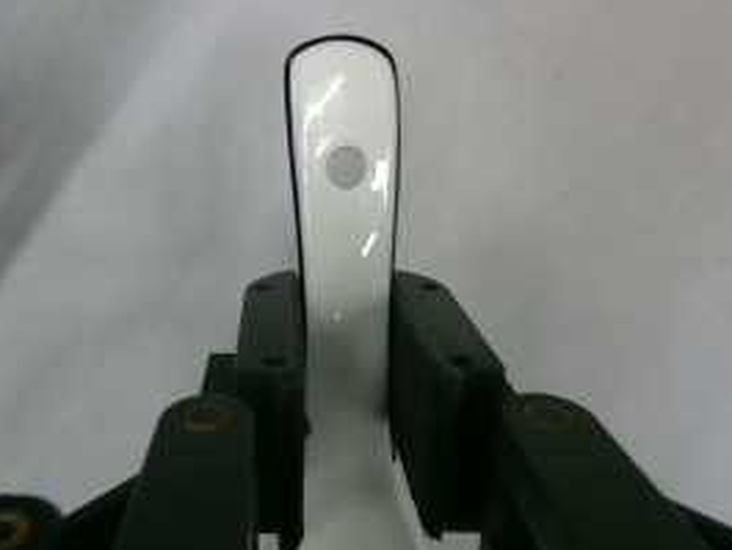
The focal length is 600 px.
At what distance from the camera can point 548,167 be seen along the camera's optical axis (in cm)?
13.9

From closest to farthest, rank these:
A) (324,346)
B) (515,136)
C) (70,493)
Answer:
1. (324,346)
2. (70,493)
3. (515,136)

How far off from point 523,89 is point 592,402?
71 mm

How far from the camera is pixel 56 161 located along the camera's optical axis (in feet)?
0.387

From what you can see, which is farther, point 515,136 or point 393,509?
point 515,136

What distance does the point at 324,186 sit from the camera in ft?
0.262

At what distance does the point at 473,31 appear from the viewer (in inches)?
5.40

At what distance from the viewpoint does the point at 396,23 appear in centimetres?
13.4

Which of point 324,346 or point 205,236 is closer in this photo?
point 324,346

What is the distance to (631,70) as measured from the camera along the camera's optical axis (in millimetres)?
144

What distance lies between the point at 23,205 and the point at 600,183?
12.5 centimetres

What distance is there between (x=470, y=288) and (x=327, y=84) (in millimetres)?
68

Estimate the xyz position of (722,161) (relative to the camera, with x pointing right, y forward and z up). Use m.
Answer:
(0.081, 0.147, 0.026)

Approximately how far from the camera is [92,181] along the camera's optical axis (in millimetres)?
119

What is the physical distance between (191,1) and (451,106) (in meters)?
0.061

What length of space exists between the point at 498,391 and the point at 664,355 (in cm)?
8.7

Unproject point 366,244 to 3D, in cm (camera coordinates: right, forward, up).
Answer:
(0.0, 8.4, 0.4)

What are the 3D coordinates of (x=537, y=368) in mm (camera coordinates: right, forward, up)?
(37, 136, -21)

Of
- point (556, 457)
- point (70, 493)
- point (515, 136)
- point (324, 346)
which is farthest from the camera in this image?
point (515, 136)

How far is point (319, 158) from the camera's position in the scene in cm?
7.9

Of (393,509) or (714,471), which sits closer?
(393,509)

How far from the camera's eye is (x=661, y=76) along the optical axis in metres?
0.146

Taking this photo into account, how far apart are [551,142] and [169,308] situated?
0.299ft
